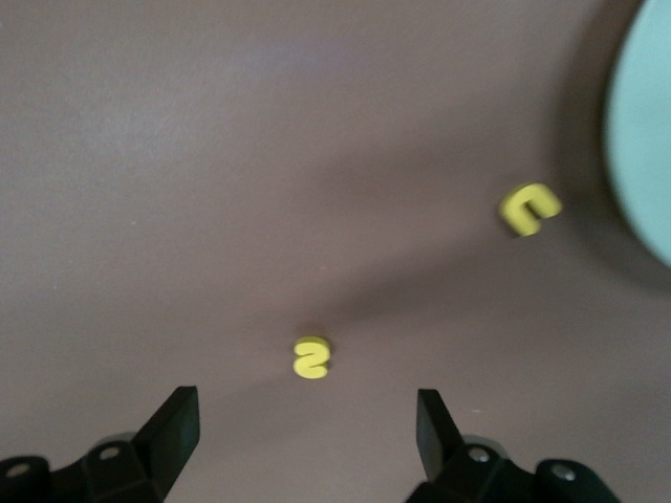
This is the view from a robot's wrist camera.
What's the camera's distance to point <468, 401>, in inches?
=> 10.2
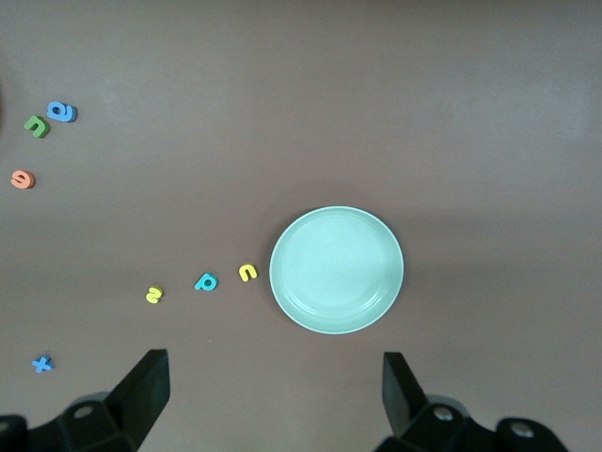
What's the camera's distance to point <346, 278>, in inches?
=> 22.1
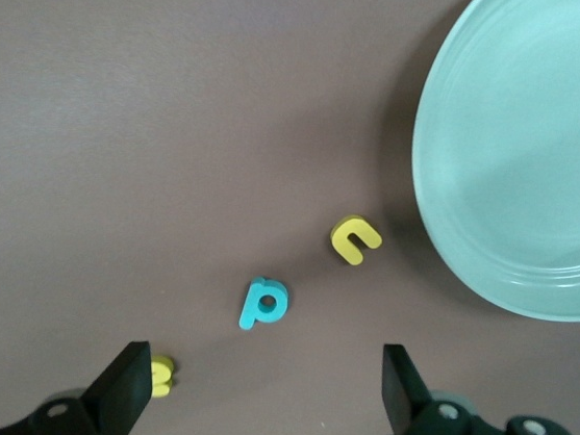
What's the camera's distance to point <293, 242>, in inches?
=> 9.1
